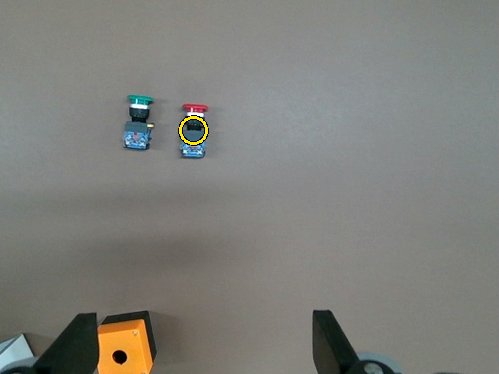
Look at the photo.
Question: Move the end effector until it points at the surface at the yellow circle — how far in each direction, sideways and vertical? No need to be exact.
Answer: Left: 1 inch, up: 4 inches.

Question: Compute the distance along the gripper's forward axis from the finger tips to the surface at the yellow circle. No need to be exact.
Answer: Approximately 15 inches.

